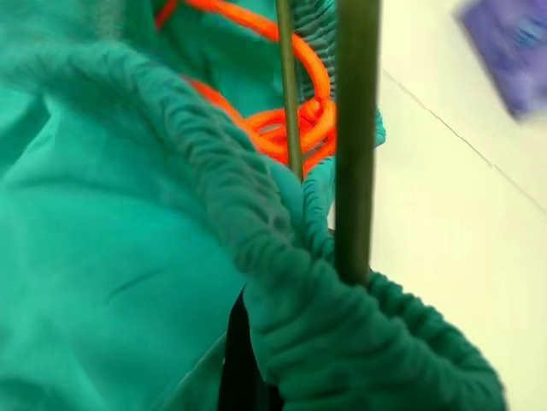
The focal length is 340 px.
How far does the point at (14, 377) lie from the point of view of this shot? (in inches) 4.1 in
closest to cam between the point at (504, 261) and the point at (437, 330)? the point at (437, 330)
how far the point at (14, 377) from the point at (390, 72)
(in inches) 11.3 in
